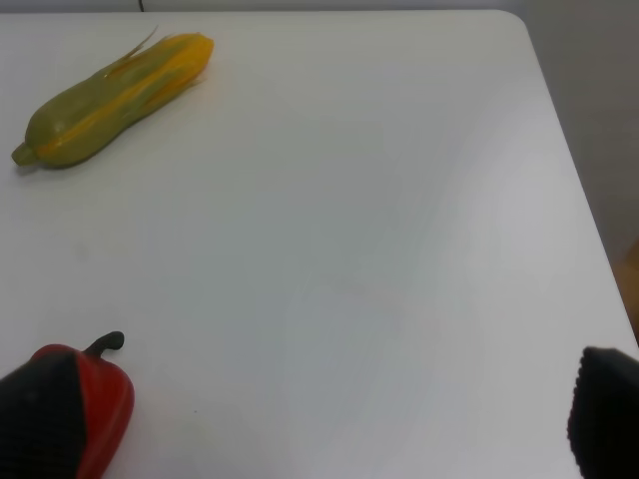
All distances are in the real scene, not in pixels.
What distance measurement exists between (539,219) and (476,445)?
0.558 feet

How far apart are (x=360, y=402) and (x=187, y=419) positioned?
0.099 meters

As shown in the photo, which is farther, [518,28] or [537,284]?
[518,28]

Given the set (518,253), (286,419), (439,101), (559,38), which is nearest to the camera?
(286,419)

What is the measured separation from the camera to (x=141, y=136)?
0.496 meters

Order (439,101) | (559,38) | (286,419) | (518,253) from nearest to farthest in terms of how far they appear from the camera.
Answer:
(286,419)
(518,253)
(439,101)
(559,38)

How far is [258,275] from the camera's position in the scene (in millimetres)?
405

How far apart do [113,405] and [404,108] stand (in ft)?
1.064

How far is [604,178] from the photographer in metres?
0.810

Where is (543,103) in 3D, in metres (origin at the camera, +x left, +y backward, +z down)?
(-0.184, -0.492, -0.114)

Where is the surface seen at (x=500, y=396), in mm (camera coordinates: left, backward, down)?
(-103, -340, 86)

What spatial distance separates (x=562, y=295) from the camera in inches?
14.90

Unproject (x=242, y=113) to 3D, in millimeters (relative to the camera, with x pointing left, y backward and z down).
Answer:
(64, -512, -111)

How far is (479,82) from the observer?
0.515 m

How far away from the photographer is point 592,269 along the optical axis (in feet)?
1.274

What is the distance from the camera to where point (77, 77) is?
0.536m

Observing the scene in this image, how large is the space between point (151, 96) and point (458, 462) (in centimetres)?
35.0

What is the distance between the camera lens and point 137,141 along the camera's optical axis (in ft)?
1.617

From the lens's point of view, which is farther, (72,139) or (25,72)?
(25,72)

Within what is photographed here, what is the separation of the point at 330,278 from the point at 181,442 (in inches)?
5.39

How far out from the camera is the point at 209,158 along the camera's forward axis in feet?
1.574

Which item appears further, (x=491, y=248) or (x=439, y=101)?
(x=439, y=101)

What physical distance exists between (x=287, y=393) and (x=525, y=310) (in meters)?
0.155
